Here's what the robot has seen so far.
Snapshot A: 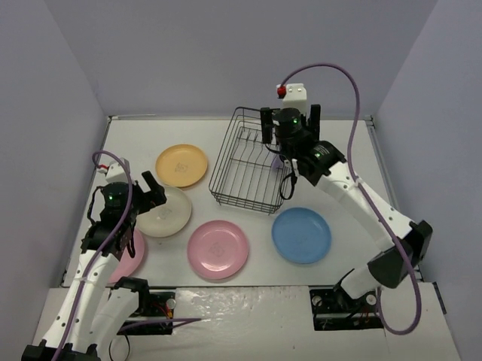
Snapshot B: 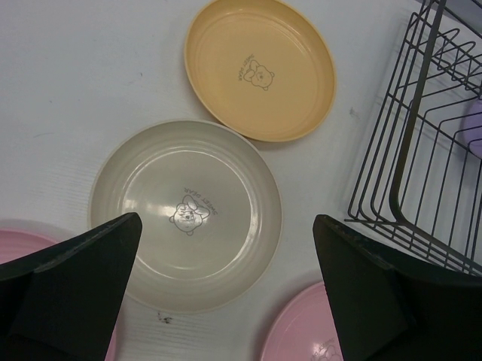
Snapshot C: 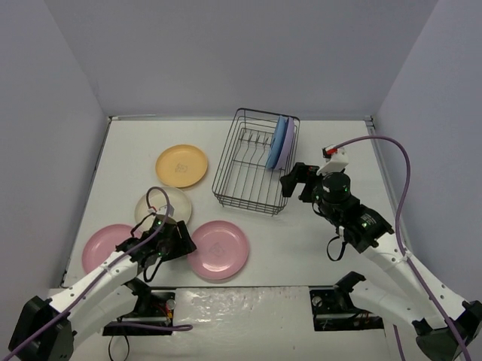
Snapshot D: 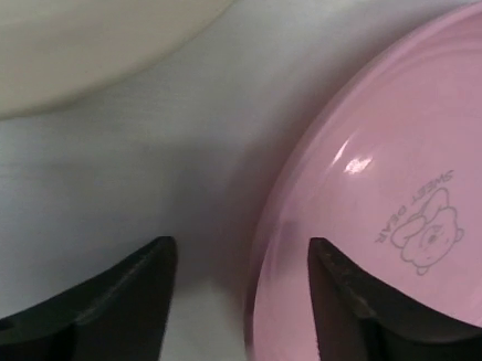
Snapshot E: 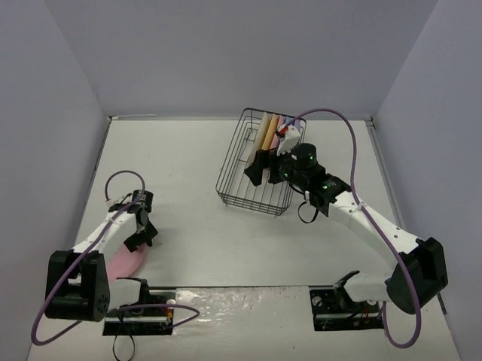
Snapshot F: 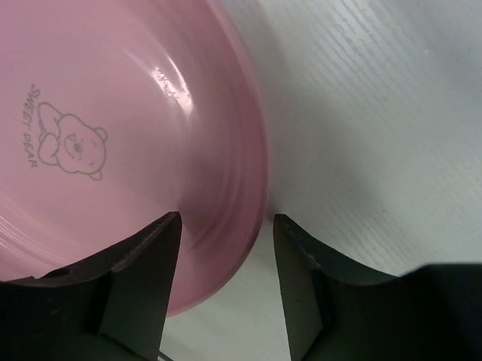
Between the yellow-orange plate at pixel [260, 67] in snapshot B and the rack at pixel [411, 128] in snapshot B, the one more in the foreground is the rack.
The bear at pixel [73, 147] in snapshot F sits 147 mm from the camera.
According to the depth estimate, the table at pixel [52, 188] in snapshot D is 125 mm from the camera.
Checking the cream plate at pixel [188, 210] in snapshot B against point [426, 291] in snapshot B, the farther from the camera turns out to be the cream plate at pixel [188, 210] in snapshot B.
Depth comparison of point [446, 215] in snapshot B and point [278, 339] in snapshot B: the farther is point [446, 215] in snapshot B.
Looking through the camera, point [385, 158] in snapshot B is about 418 mm away.
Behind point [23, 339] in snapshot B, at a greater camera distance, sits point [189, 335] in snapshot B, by 225 mm.
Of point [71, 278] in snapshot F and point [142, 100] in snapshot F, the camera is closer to point [71, 278] in snapshot F.
